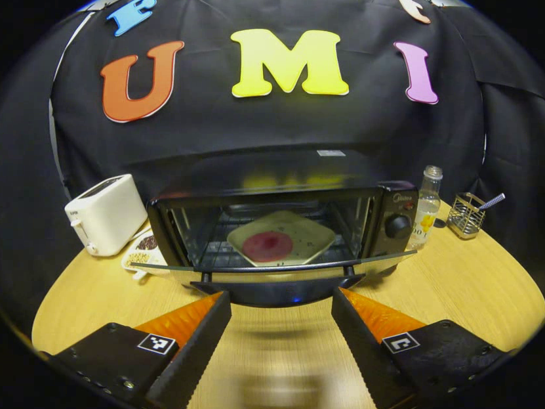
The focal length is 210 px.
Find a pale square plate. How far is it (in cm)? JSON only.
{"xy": [312, 236], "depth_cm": 33.1}
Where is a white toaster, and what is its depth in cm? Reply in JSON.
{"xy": [105, 214], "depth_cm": 32.6}
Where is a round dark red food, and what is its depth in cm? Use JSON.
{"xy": [267, 247], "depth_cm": 31.4}
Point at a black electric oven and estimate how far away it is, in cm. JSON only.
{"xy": [391, 212], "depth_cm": 21.5}
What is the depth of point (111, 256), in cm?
35.4
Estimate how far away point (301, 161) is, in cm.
30.9
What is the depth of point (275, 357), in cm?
19.4
